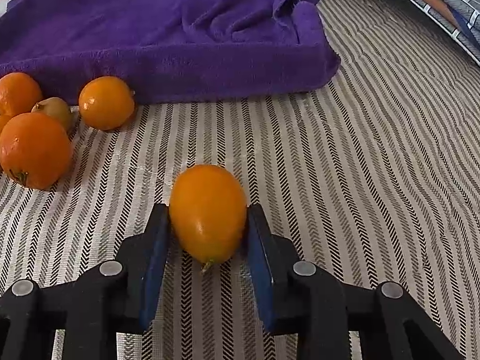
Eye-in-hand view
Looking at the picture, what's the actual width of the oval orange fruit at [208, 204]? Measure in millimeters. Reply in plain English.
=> To grasp the oval orange fruit at [208, 204], the gripper must open about 29 millimeters.
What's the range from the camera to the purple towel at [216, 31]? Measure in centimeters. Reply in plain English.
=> The purple towel at [216, 31] is at a depth of 23.2 centimeters.
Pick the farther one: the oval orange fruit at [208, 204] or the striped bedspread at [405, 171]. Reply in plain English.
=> As for the oval orange fruit at [208, 204] and the striped bedspread at [405, 171], the farther away is the striped bedspread.
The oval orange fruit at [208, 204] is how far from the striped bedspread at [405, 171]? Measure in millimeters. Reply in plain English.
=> The oval orange fruit at [208, 204] lies at a distance from the striped bedspread at [405, 171] of about 119 millimeters.
